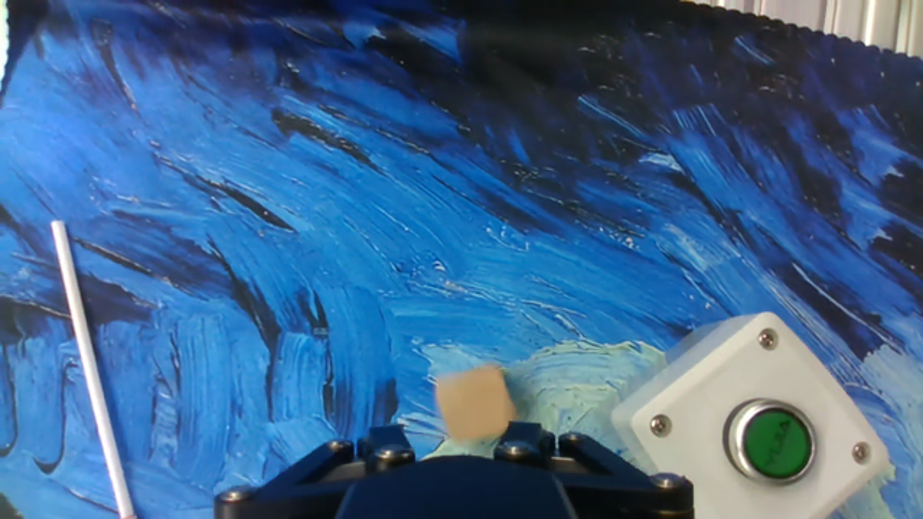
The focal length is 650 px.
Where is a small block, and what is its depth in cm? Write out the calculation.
Pixel: (472, 397)
Edge pixels: (441, 413), (510, 396)
Apparent size = √((510 - 441)² + (413 - 396)²) = 71 px
Physical size ≈ 3.0 cm
Distance from the camera = focal length · physical size / apparent size = 650 · 3.0 / 71 = 27.5 cm
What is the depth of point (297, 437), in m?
0.307
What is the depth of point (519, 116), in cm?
33.6
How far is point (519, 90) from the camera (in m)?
0.338
